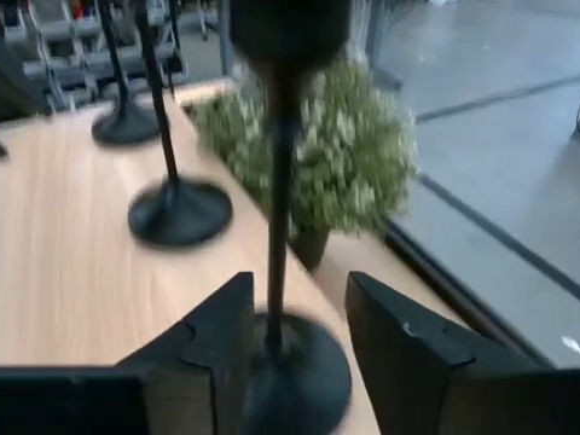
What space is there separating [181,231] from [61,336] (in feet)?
0.277

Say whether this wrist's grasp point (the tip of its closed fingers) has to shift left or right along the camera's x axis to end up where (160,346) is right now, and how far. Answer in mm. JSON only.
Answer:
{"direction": "left", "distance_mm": 24}

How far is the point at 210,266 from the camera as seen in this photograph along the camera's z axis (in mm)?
226

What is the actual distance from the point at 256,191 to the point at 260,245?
63mm

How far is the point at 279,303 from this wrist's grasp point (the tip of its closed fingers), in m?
0.028

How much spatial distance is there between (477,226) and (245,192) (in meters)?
1.726

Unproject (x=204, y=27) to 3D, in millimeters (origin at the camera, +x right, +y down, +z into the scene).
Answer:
(-673, -1498, 3035)

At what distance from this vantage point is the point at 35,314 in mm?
195

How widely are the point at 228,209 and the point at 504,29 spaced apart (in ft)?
13.311

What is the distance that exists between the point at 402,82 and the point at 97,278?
2946mm

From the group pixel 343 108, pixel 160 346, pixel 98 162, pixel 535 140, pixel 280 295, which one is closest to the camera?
pixel 160 346

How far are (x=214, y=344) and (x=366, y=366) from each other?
0.043 m

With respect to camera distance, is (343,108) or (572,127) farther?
(572,127)

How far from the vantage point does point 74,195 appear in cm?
27.4

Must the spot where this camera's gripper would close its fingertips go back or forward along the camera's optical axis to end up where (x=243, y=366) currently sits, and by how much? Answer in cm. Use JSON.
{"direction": "back", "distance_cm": 2.4}

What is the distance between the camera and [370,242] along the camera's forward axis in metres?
0.453

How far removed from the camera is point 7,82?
163 millimetres

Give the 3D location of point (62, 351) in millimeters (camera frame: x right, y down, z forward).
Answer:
(-111, 65, 180)

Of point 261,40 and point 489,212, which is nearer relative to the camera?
point 261,40

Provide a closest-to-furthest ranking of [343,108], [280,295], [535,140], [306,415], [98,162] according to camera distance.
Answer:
[280,295] < [306,415] < [343,108] < [98,162] < [535,140]

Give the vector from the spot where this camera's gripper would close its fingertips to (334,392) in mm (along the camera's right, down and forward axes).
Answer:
(16, 53, 53)

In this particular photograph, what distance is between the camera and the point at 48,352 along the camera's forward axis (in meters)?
0.179

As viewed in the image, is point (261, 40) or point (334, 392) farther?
point (334, 392)

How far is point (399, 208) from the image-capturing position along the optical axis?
309 millimetres

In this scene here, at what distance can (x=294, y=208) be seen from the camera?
29.6 cm

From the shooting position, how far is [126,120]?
332 millimetres

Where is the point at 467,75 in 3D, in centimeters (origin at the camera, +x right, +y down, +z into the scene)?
(125.5, -101.3, 288.7)
